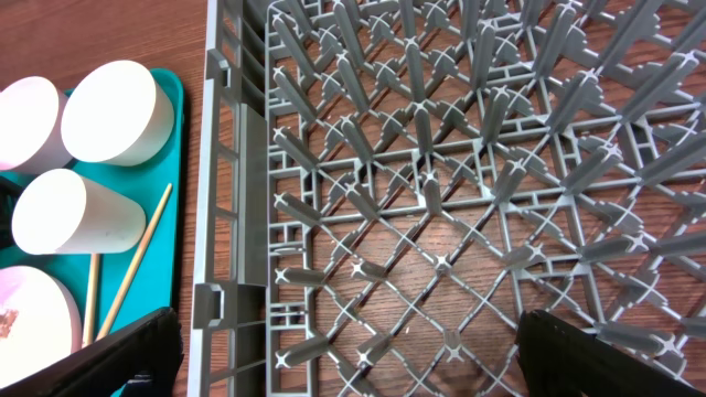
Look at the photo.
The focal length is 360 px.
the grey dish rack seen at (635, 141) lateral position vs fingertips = right by 22.2 cm
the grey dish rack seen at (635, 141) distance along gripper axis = 19.9 cm
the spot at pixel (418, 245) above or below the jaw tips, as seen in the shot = above
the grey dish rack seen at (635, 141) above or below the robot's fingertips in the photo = above
